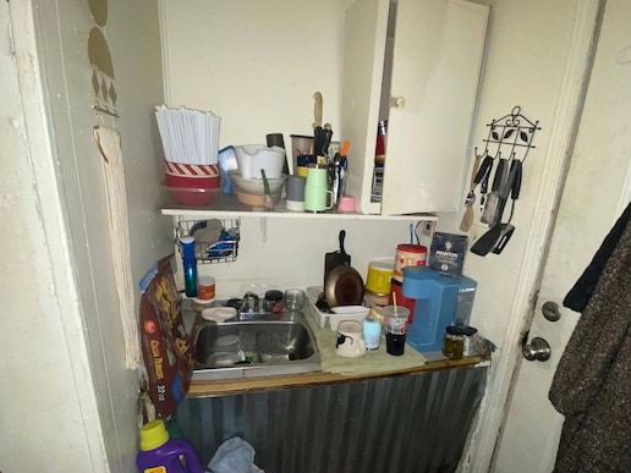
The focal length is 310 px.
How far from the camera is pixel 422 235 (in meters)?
1.59

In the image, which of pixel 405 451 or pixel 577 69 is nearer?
pixel 577 69

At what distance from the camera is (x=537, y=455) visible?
3.19 feet

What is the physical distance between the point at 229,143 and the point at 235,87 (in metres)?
0.23

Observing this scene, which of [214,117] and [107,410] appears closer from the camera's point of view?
[107,410]

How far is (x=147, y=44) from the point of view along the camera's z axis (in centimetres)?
107

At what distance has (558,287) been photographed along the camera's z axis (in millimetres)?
930

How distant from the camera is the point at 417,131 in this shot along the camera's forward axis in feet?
3.78

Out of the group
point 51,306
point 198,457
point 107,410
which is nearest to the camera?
point 51,306

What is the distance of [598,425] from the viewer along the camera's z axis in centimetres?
65

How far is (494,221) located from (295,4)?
119cm

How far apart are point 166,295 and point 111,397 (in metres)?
0.41

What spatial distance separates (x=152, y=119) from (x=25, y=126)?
68 cm

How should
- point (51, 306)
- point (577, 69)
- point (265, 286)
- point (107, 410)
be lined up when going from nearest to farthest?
1. point (51, 306)
2. point (107, 410)
3. point (577, 69)
4. point (265, 286)

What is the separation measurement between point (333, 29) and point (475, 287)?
1.25m

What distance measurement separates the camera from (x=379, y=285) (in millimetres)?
1529

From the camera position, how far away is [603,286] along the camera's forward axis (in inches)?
26.4

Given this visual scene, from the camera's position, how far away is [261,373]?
108 cm

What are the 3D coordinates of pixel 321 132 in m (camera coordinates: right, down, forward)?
(0.03, -0.41, 1.27)

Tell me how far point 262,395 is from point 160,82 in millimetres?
1212

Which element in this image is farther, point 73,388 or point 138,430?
point 138,430

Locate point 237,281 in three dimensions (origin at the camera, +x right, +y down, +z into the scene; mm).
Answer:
(-371, 228, 1538)

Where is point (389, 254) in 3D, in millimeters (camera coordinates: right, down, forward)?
(404, 105, 1642)
